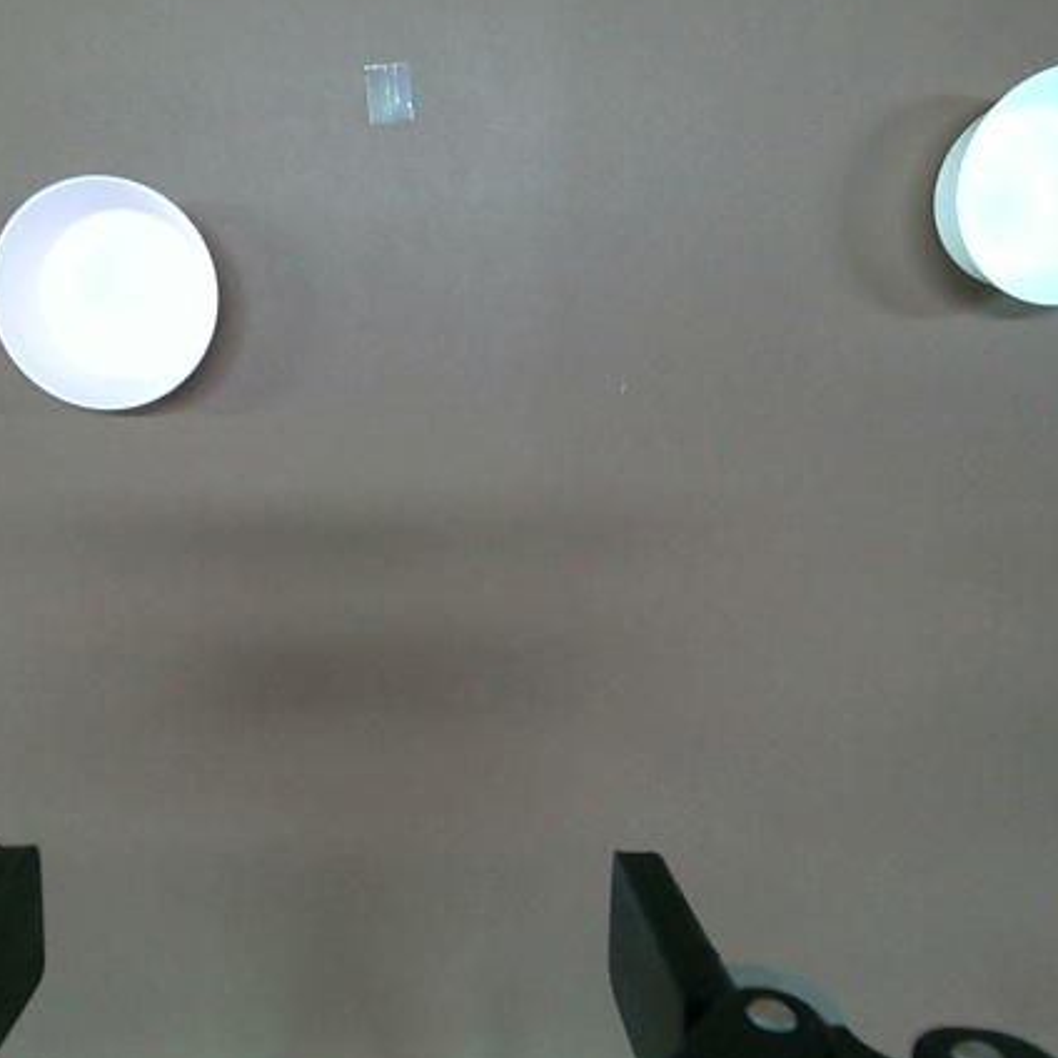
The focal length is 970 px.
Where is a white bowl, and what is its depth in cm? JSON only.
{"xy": [103, 280], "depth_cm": 54.1}
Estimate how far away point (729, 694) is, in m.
0.596
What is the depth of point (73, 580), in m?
0.582
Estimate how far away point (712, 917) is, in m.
0.630
